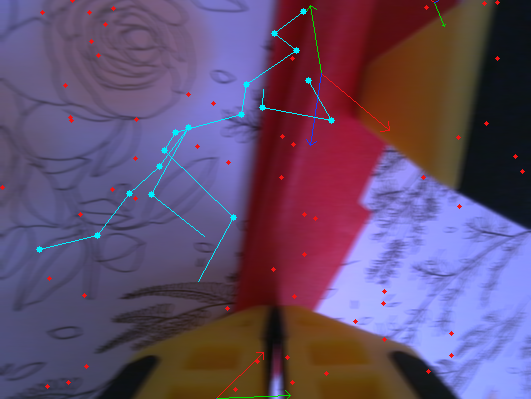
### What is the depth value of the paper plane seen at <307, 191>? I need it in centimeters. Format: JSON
{"value_cm": 8.8}

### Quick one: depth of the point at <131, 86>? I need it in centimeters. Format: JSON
{"value_cm": 6.5}

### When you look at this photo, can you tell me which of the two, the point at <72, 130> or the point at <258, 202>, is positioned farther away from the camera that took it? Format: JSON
{"value": "point at <258, 202>"}

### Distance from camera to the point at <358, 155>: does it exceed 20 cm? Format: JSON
{"value": false}

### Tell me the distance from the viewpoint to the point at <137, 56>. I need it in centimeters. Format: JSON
{"value_cm": 6.4}

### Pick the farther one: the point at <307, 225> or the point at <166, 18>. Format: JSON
{"value": "point at <307, 225>"}

